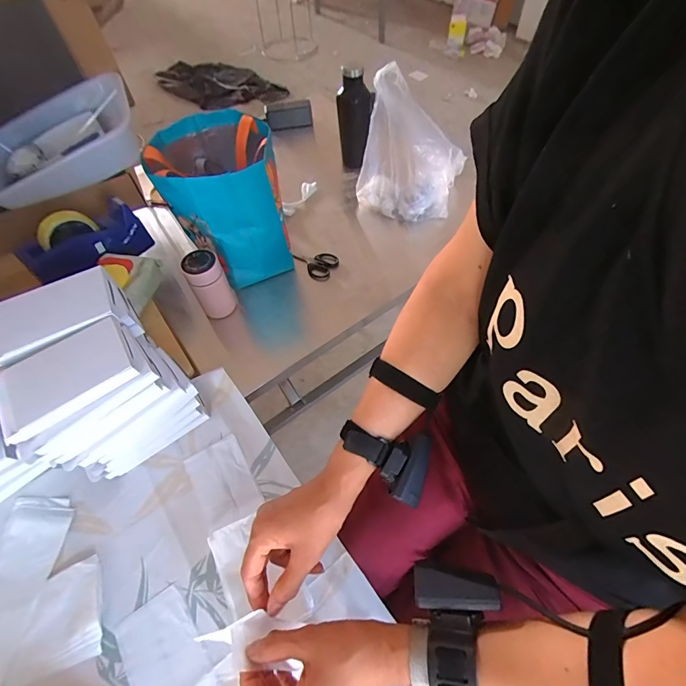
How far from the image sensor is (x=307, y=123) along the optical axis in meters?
1.149

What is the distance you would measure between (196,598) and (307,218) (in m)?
0.753

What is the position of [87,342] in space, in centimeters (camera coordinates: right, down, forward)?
(-30.1, 0.0, 45.2)

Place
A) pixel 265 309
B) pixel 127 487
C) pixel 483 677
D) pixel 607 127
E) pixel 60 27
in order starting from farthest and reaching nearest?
pixel 60 27
pixel 265 309
pixel 127 487
pixel 483 677
pixel 607 127

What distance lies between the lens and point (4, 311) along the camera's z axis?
1.573 feet

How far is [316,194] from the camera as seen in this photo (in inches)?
37.86

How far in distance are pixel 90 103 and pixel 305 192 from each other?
508 mm

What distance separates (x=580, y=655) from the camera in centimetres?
27.0

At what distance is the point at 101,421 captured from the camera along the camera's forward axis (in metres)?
0.443

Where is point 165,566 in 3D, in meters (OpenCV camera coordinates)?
(-0.222, 0.278, 0.478)

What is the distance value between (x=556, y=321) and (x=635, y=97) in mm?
120

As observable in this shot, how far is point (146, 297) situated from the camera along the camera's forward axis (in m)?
0.692

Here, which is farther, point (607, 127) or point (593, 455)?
point (593, 455)

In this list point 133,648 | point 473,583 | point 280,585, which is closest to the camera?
point 473,583

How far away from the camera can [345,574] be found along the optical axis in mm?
462

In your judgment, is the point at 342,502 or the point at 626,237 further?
the point at 342,502

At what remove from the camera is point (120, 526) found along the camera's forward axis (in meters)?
0.506

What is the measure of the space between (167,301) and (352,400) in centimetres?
60.3

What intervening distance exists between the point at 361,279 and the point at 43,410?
56.1cm

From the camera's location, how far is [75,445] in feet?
1.439

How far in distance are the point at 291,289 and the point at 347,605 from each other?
56.3cm

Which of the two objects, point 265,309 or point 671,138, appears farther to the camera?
point 265,309

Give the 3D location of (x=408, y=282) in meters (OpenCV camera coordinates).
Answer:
(0.133, -0.122, 0.776)
